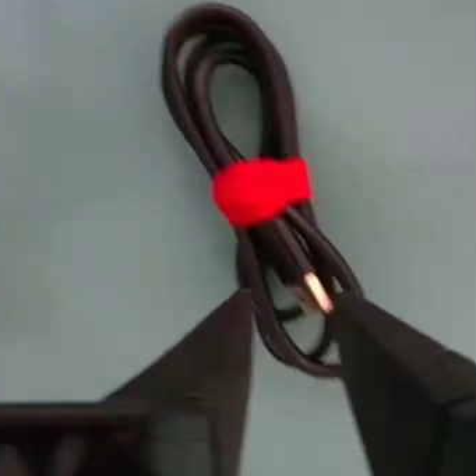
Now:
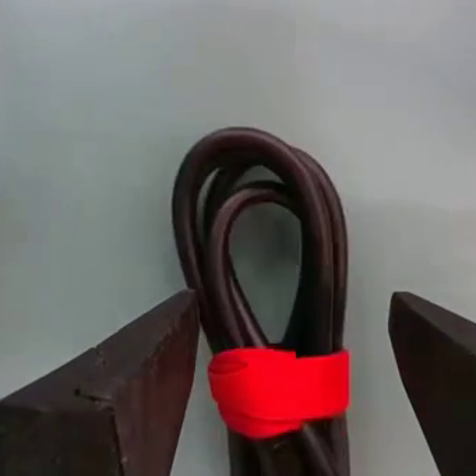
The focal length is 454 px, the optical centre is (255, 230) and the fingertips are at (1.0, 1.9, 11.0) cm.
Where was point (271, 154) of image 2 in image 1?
[234, 23]
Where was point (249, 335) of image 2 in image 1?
[235, 157]
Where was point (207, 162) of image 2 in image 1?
[184, 32]
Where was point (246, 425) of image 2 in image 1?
[244, 215]
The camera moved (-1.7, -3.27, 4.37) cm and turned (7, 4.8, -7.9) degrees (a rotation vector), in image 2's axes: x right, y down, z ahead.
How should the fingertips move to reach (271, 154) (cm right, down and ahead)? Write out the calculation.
In image 1: (234, 23)
Lens distortion: small
Corrected for the turn = (234, 23) rotated by (-7, -4.8, 7.9) degrees = (221, 82)
Shift in y = 82 - 154 = -72 px
Pixels from centre = 82 - 230 = -148 px
Depth = (focal length * move down - pixels from centre * move ahead) / shift = (454 * (-3.27) - (-148) * 4.37) / (-72) = (-1484.58 - (-646.76)) / (-72) = -837.82 / (-72) = 11.6 cm
Right of the camera = (x - centre x) * depth / focal length = (271 - 255) * 11.6 / 454 = 0.4 cm
Down from the camera = (y - centre y) * depth / focal length = (154 - 230) * 11.6 / 454 = -1.9 cm
Offset = (right, down, depth) - fingertips = (0.4, -1.9, 11.6) - (1.0, 1.9, 11.0) = (-0.6, -3.8, 0.6) cm
If I closed now, would that point be between the fingertips? no
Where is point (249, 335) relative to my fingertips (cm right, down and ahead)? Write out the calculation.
In image 1: (235, 157)
Lens distortion: small
Corrected for the turn = (235, 157) rotated by (-7, -4.8, 7.9) degrees = (204, 208)
Shift in y = 208 - 335 = -127 px
Pixels from centre = 208 - 230 = -22 px
Depth = (focal length * move down - pixels from centre * move ahead) / shift = (454 * (-3.27) - (-22) * 4.37) / (-127) = (-1484.58 - (-96.14)) / (-127) = -1388.44 / (-127) = 10.9 cm
Right of the camera = (x - centre x) * depth / focal length = (249 - 255) * 10.9 / 454 = -0.1 cm
Down from the camera = (y - centre y) * depth / focal length = (335 - 230) * 10.9 / 454 = 2.5 cm
Offset = (right, down, depth) - fingertips = (-0.1, 2.5, 10.9) - (1.0, 1.9, 11.0) = (-1.1, 0.6, -0.1) cm
If I closed now, would that point be between the fingertips? yes
